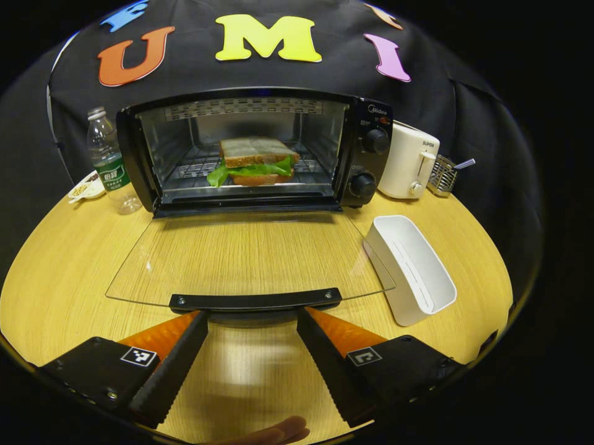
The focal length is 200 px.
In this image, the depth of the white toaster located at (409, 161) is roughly 11.4 inches.
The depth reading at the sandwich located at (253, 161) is 8.7 inches.
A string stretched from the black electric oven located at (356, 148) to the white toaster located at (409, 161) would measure 5.7 inches.
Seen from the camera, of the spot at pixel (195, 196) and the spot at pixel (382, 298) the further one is the spot at pixel (195, 196).
